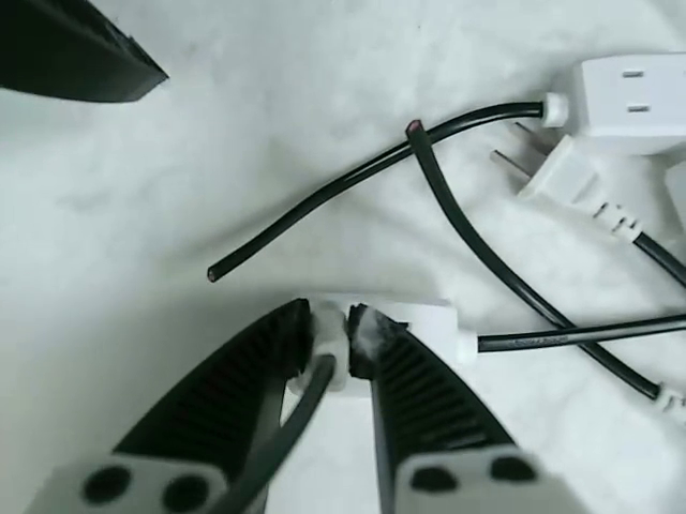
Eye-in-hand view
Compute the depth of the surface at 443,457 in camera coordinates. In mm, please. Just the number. 79
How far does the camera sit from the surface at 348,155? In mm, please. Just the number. 164
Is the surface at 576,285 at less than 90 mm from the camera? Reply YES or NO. NO
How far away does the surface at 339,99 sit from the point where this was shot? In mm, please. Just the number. 167
